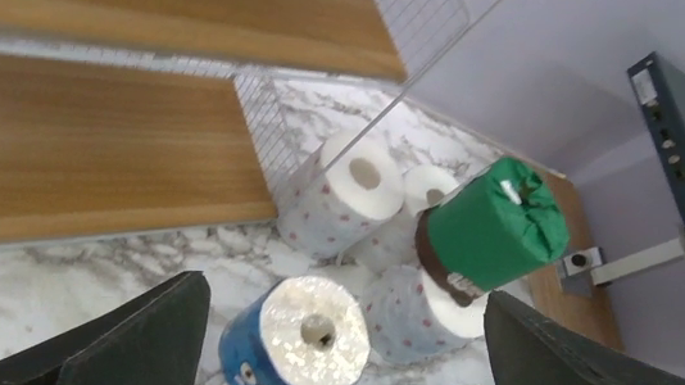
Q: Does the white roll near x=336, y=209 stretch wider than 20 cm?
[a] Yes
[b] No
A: b
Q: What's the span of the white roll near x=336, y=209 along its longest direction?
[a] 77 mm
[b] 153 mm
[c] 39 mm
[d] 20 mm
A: b
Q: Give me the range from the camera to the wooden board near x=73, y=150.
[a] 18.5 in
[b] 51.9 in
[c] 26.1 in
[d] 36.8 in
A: a
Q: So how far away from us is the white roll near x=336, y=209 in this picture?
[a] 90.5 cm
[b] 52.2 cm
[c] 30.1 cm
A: b
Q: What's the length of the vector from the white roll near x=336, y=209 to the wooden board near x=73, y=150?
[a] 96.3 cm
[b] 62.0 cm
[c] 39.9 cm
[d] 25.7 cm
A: d
